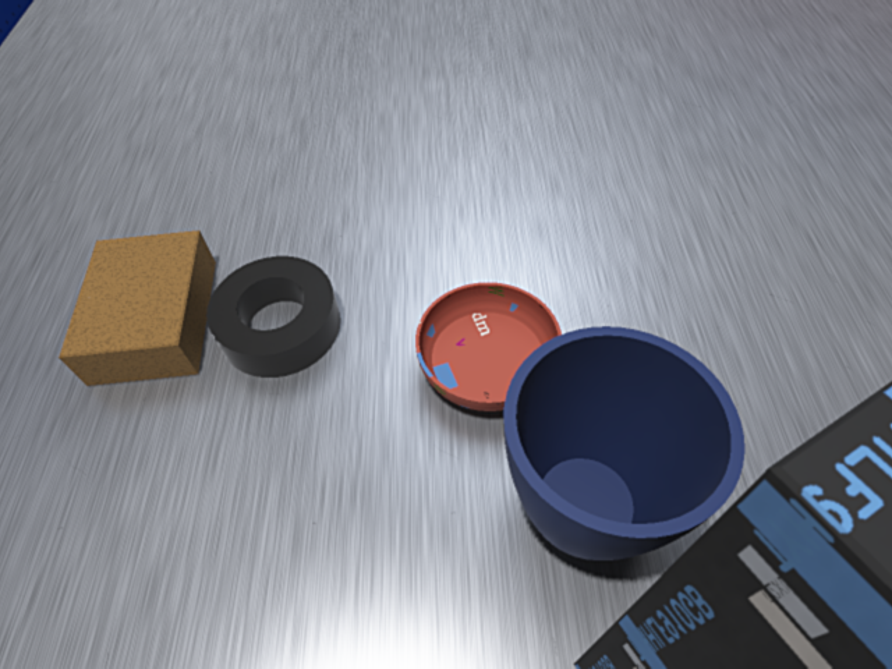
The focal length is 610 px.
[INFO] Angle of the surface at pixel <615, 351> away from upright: 4 degrees
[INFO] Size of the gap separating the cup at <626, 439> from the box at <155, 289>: 6.0 inches
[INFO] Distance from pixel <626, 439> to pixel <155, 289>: 8.7 inches
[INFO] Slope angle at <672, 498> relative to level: 77 degrees
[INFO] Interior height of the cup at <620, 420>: 2.7 inches
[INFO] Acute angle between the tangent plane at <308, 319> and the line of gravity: 90 degrees
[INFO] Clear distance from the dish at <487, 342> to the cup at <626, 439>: 0.7 inches
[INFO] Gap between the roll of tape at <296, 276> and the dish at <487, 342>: 1.6 inches
